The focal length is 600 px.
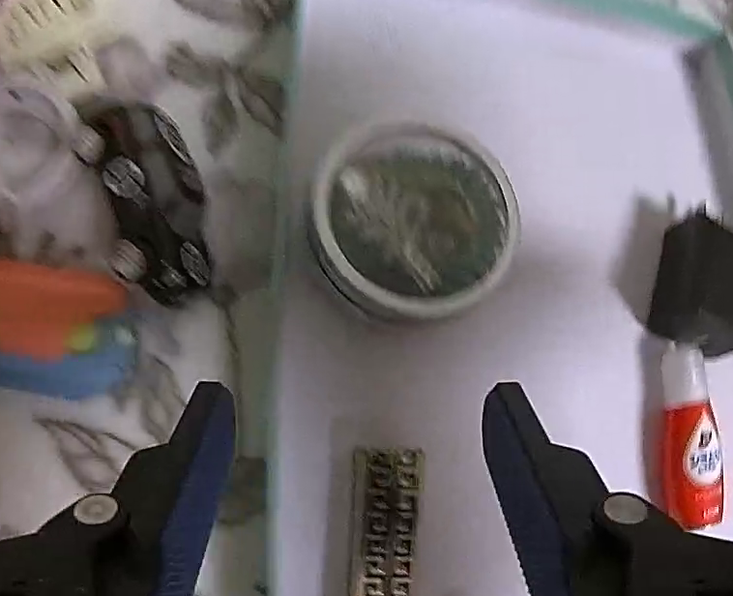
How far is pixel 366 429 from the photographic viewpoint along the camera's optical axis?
19.9cm

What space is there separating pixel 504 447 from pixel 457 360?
10.8 centimetres

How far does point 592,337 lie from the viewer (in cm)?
22.5

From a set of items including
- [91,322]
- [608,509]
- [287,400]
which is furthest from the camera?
[287,400]

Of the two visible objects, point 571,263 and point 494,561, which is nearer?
point 494,561

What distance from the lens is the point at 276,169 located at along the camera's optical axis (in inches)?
8.53

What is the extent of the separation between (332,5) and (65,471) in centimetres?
21.5

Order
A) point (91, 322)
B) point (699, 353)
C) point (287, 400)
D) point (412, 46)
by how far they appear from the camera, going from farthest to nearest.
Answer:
point (412, 46), point (699, 353), point (287, 400), point (91, 322)

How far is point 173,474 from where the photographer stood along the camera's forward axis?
8.6 centimetres

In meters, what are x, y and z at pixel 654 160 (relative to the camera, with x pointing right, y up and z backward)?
(0.139, 0.064, -0.257)

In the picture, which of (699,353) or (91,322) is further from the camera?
(699,353)

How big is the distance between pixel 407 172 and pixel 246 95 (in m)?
0.078

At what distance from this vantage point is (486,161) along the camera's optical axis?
195 millimetres

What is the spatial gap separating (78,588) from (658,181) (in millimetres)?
275

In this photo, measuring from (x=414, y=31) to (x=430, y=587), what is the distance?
0.225 m

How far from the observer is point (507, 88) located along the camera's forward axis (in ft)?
0.810

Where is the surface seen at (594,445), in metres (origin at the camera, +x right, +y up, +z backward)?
(0.088, -0.058, -0.215)

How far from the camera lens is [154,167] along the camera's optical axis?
0.174 meters

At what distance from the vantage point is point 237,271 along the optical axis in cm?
20.4

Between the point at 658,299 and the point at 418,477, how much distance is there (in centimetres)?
12.8

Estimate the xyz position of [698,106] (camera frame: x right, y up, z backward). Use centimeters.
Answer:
(18.2, 10.0, -27.6)

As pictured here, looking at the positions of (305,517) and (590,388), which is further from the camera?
(590,388)

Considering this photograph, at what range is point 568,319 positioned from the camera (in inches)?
8.86
